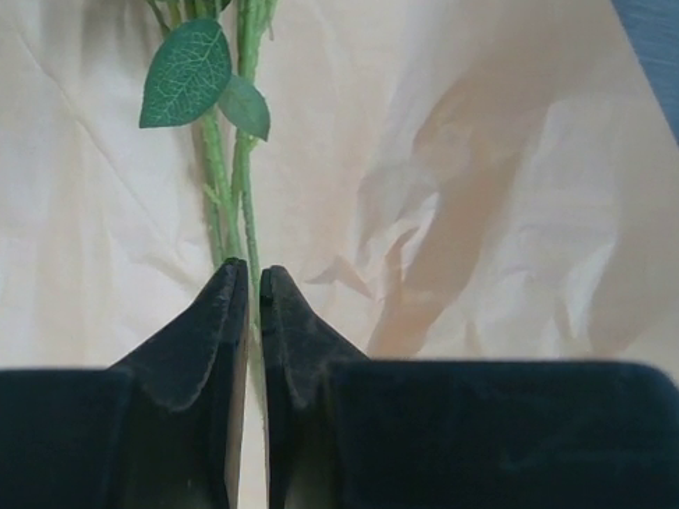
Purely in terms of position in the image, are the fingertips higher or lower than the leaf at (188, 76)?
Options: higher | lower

lower

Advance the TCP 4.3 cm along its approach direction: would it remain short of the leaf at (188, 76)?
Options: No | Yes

Yes

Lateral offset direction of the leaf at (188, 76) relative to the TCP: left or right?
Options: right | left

left

